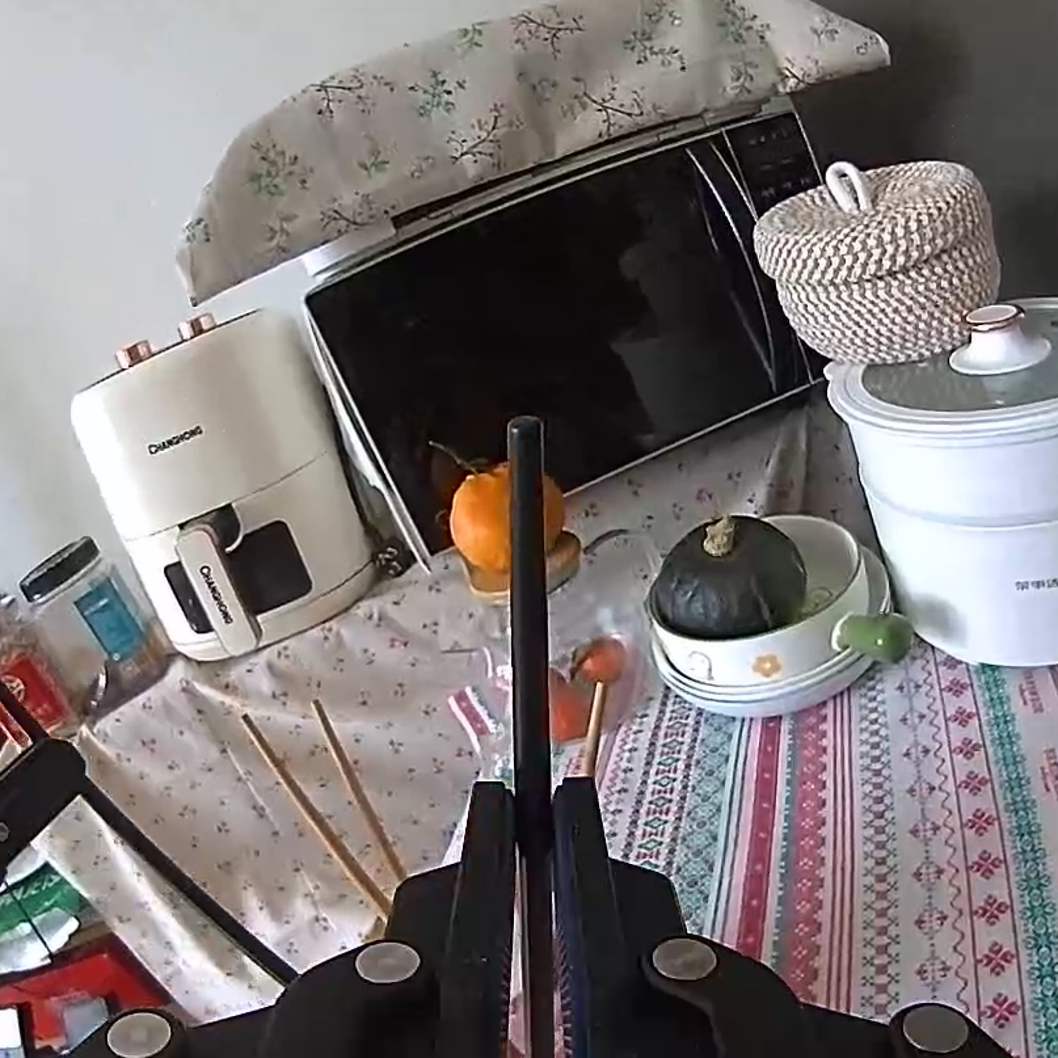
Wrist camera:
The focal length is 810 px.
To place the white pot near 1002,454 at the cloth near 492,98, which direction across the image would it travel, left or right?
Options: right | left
left
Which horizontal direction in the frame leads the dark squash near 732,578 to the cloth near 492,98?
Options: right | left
left
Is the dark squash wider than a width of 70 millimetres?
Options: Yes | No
Yes
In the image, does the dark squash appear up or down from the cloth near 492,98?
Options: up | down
down
